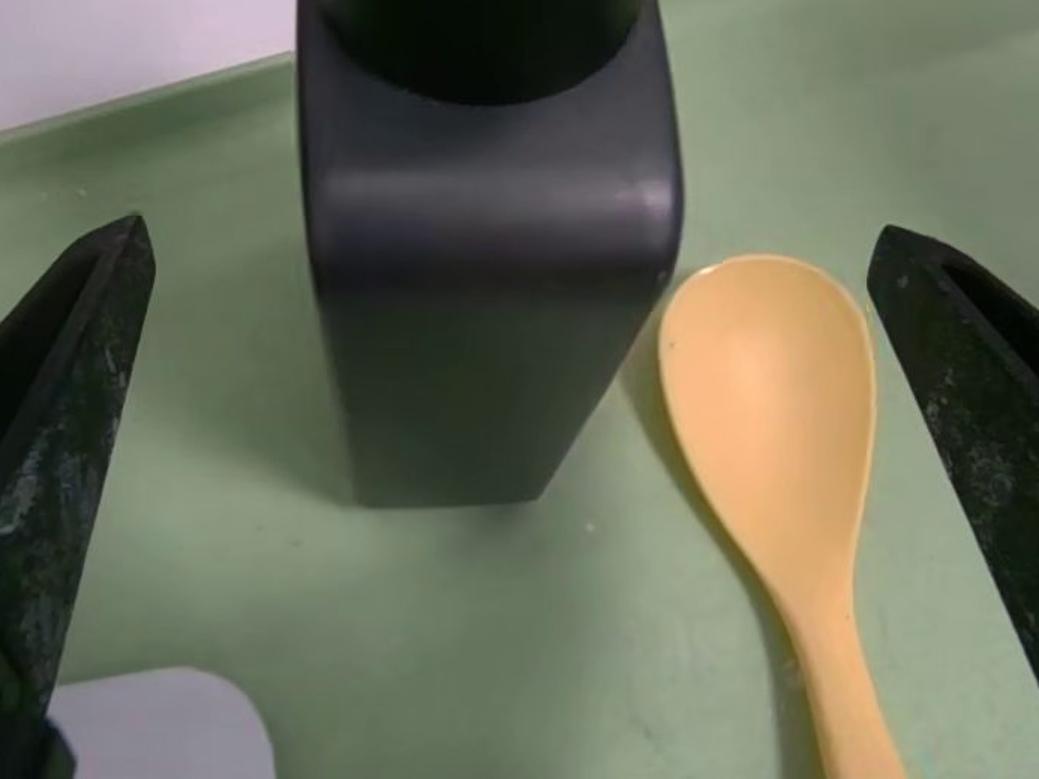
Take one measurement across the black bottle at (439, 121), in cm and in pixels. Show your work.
Real size ≈ 3.4 cm
Edge pixels: (300, 121), (673, 121)
Size in pixels = 673 − 300 = 373 px
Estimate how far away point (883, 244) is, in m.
0.12
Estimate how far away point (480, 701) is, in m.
0.16
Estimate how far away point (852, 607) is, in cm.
16.3
